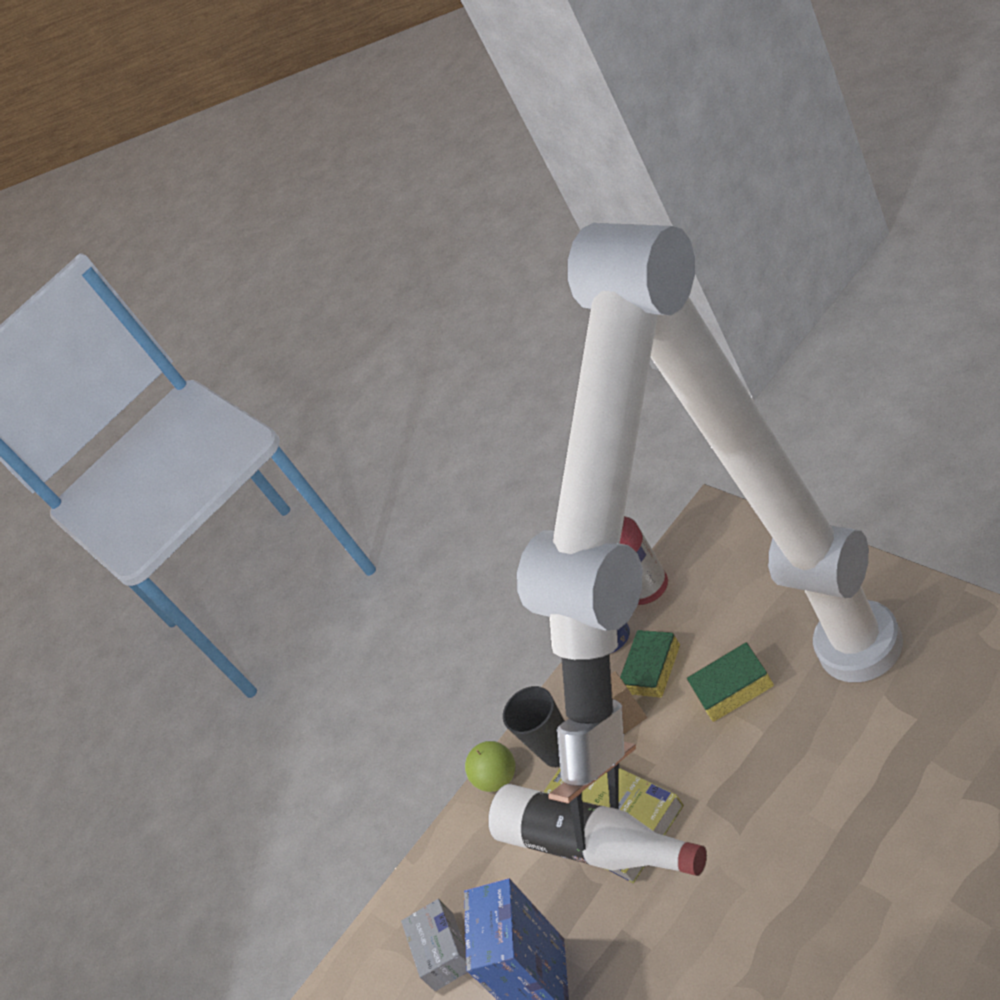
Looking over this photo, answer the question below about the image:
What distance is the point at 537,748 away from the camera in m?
2.023

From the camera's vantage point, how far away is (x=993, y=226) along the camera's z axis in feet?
10.959

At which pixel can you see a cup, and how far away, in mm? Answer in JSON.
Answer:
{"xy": [535, 722], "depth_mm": 2072}

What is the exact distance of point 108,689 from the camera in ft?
11.889

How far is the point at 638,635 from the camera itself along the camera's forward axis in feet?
6.930

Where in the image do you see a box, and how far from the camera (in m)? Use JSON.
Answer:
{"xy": [513, 945], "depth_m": 1.728}

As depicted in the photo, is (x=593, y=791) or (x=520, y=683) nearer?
(x=593, y=791)

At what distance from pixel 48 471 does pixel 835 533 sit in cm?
205.1

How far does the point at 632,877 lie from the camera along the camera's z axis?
6.238 feet

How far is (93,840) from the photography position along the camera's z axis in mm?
3325

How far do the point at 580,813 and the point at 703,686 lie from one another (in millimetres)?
524

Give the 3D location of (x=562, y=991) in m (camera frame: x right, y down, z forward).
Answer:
(0.074, 0.585, 1.827)

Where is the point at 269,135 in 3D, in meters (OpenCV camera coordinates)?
(-0.760, -1.201, 5.063)

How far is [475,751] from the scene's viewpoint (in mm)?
2063

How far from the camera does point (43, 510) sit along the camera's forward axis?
13.859 ft

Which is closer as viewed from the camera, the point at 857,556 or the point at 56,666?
the point at 857,556

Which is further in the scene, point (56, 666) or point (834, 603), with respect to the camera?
point (56, 666)

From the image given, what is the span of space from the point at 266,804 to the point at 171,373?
975 mm

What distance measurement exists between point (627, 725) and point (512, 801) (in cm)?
47.8
